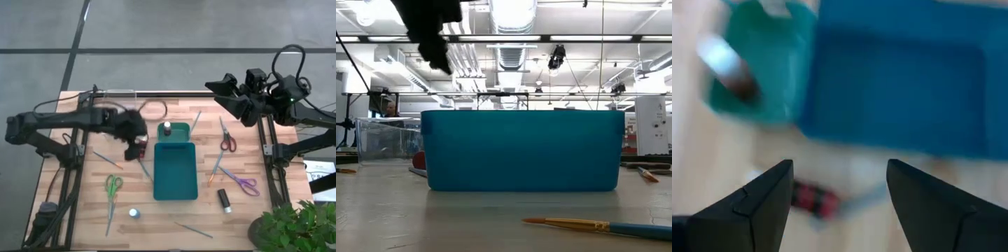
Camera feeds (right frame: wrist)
Q1. Range to pixel <766, 198>?
A1. 6.7 centimeters

Q2. If you measured from the camera, would the white-capped bottle at pixel <728, 66> or the dark red paint bottle at pixel <816, 199> be closer?
A2. The white-capped bottle

Q3. Let me know the depth of pixel <725, 166>.
A3. 26.8 centimeters

Q4. Where along the depth axis is pixel <850, 174>, counting from the camera?
A4. 28.3 centimeters

Q5. How long would a straight line from the dark red paint bottle at pixel <816, 199> to the white-capped bottle at pixel <728, 66> be?
A5. 16.4 centimeters

Q6. I want to know how far pixel <825, 71> is from the camera.
A6. 30.5 centimeters

Q7. How much distance lies between pixel <766, 198> and pixel <825, 71>, point to point?
A7. 25.6 centimeters

